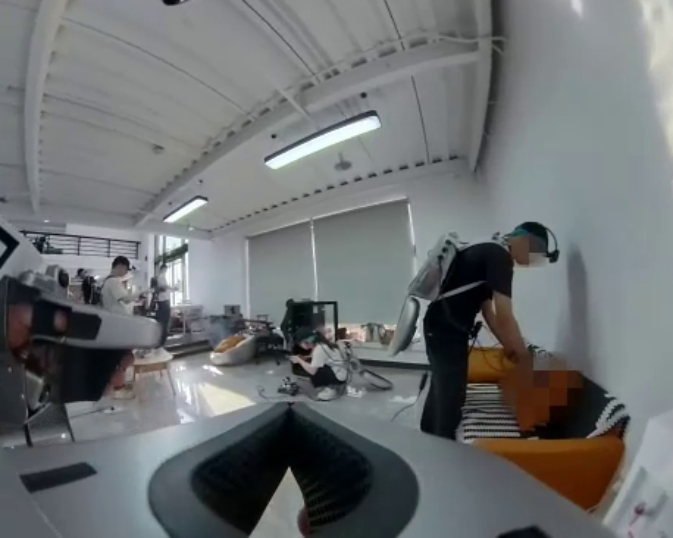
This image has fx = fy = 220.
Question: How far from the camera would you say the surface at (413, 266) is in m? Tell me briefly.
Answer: I'd say 3.29 meters.

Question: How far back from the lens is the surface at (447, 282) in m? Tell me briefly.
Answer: Around 1.19 meters.

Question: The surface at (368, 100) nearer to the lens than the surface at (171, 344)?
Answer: Yes.

